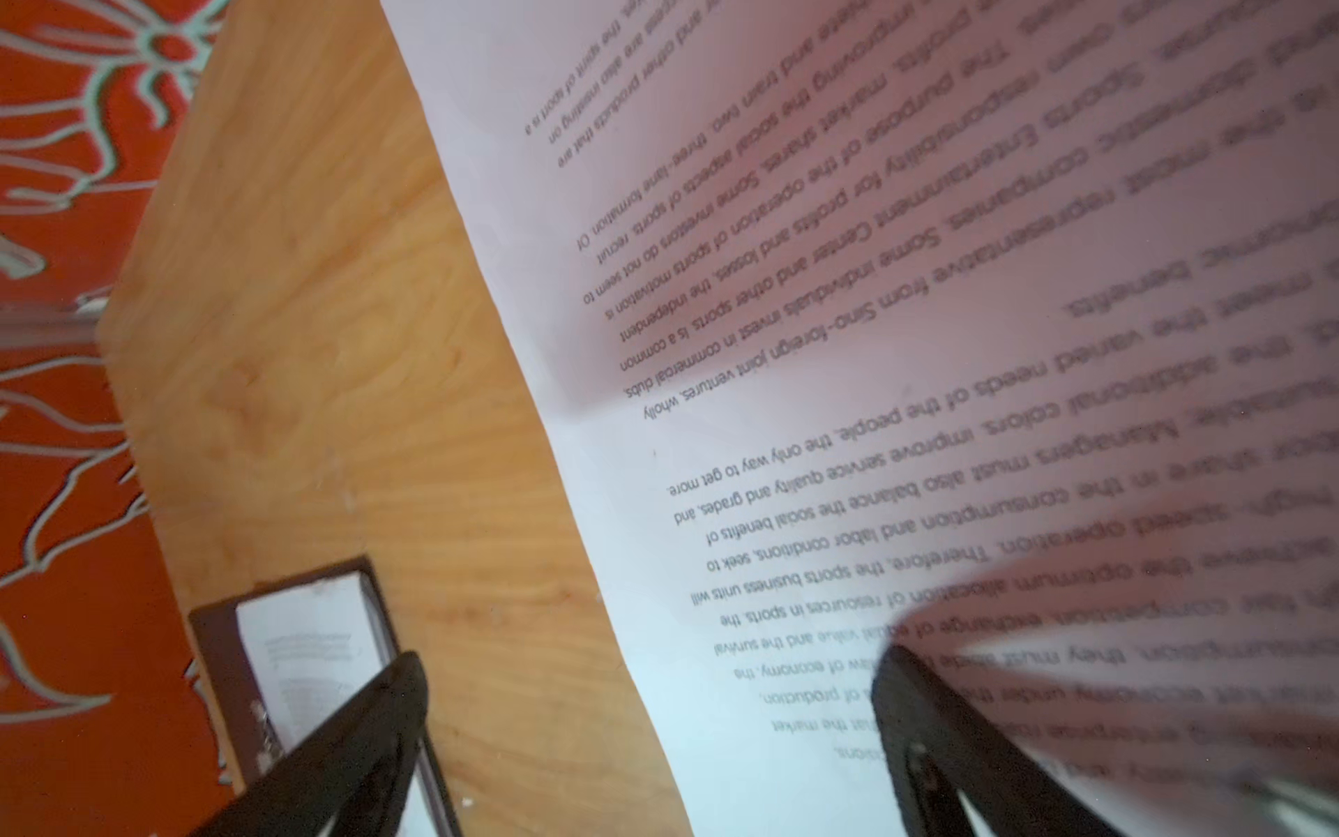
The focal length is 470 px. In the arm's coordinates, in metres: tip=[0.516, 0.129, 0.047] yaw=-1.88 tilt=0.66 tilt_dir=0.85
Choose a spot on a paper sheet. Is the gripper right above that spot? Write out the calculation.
Paper sheet: at (913, 268)
Spot straight below the gripper: (715, 600)
Gap right in the picture ~ 0.036 m
Gap up in the picture ~ 0.074 m
Picture right, in the arm's axes = (cos(yaw), sin(yaw)) = (cos(-1.88), sin(-1.88)) = (-0.304, -0.953)
Picture up, in the arm's axes = (-sin(yaw), cos(yaw)) = (0.953, -0.304)
Move = gap right * picture right + gap up * picture up = 0.036 * (-0.304, -0.953) + 0.074 * (0.953, -0.304) = (0.060, -0.057) m
New position = tip + move = (0.516, 0.129) + (0.060, -0.057) = (0.576, 0.072) m
Length of the move = sqrt(0.060**2 + (-0.057)**2) = 0.083 m
Lined up (within 0.02 m)? 0.083 >= 0.02, so no
